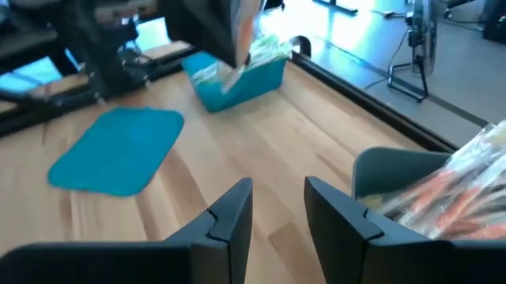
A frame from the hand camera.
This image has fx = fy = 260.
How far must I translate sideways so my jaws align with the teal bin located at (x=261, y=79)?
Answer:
left 0.6 centimetres
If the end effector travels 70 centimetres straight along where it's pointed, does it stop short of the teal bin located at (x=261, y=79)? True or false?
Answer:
false
